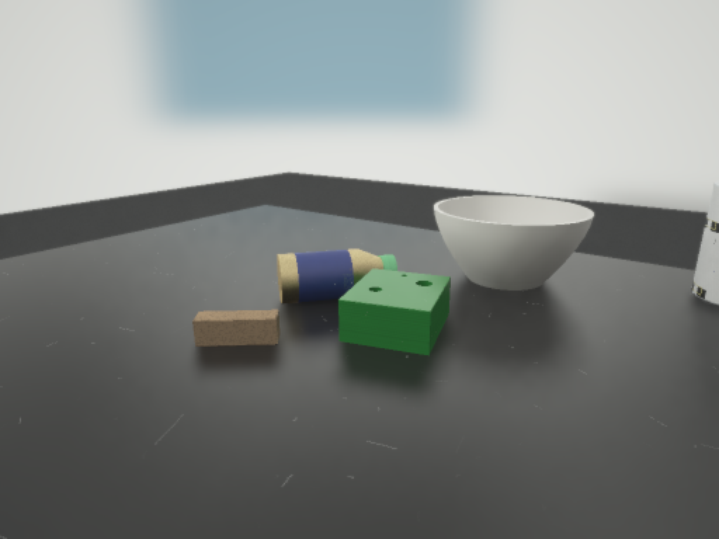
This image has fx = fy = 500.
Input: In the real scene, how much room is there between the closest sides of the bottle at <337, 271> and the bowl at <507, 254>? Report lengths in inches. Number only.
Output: 2.3
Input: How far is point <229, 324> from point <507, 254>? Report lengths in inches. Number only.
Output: 9.9
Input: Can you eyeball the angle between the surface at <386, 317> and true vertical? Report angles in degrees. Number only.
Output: 0
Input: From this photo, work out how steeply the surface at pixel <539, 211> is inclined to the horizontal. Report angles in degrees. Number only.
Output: 74
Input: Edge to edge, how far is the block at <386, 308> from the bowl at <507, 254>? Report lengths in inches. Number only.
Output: 2.2
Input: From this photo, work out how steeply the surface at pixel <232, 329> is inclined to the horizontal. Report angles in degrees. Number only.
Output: 90
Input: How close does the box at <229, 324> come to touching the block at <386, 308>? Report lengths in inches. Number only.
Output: 1.8
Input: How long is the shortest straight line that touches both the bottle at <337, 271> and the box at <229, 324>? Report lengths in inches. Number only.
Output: 1.9
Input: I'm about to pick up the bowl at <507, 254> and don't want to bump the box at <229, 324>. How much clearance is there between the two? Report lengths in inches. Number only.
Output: 7.3
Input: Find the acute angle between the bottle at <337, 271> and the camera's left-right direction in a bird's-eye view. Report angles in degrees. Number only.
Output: 14
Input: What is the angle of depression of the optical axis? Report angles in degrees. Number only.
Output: 18
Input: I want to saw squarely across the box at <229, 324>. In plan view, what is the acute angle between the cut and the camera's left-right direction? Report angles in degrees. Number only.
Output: 87
